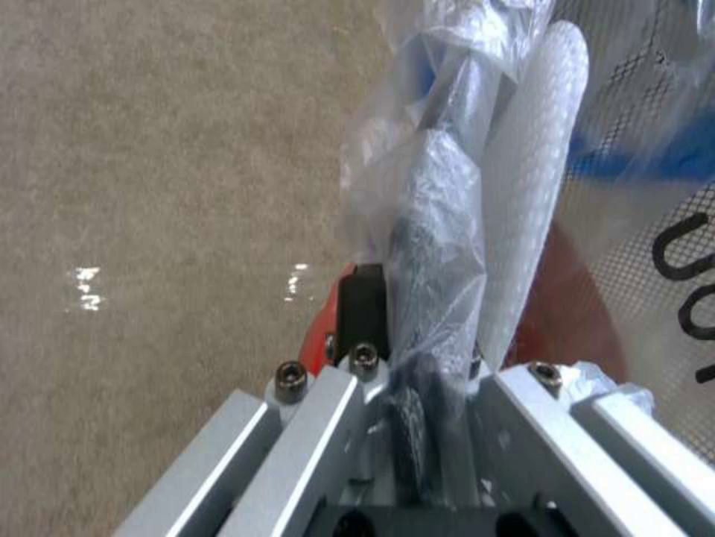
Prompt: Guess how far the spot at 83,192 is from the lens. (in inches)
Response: 17.6 inches

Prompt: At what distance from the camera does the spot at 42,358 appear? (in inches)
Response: 14.5 inches

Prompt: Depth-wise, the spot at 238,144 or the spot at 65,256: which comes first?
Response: the spot at 65,256

